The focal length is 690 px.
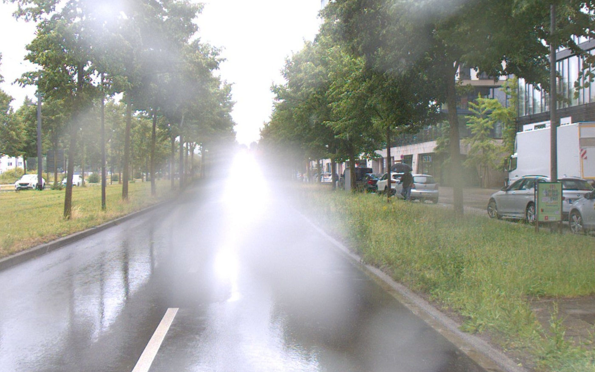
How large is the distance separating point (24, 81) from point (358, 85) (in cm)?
1192

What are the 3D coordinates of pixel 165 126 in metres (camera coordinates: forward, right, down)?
(48.80, -9.41, -4.07)

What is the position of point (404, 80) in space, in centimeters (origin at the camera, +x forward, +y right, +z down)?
(2092, 328, -307)

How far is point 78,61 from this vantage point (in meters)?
18.9

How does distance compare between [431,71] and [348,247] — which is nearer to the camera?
[348,247]

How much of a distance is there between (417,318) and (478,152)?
6408 centimetres

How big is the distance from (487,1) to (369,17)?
8.96 metres

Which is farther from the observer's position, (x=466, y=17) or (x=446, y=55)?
(x=446, y=55)

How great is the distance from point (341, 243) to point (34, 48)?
1229 centimetres

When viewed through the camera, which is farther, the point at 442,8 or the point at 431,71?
the point at 431,71

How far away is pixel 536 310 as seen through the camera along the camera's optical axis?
24.4 ft

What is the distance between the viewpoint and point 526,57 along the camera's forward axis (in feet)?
65.4

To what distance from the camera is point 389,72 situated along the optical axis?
810 inches

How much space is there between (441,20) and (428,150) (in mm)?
63216

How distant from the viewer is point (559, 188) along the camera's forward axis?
15577mm

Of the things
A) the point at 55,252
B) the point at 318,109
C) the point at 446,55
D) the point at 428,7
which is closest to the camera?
the point at 428,7

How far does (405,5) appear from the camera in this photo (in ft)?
37.9

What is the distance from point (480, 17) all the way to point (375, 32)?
1236 cm

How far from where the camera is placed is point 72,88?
20299 millimetres

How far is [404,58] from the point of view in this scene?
20380 mm

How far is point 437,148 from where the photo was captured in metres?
68.7

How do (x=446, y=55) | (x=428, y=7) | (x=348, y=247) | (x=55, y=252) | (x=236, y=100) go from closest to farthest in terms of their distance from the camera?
(x=428, y=7), (x=55, y=252), (x=348, y=247), (x=446, y=55), (x=236, y=100)

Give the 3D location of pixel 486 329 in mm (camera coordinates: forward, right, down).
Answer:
(6698, 1831, 1319)
